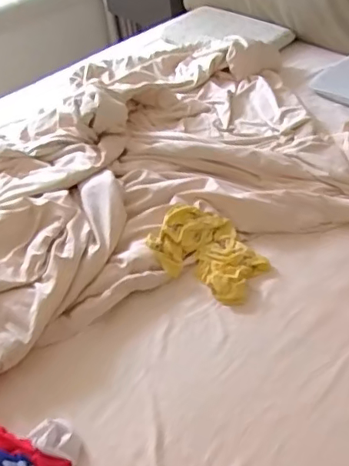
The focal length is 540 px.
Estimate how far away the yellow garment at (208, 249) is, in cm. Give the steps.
Edge pixels: (163, 219), (248, 289)
Real size ≈ 24.6 cm
Size in the image = sqrt((248 - 163)^2 + (289 - 219)^2) = 110 px
Depth = focal length * real size / size in the image = 540 * 24.6 / 110 = 120.8 cm
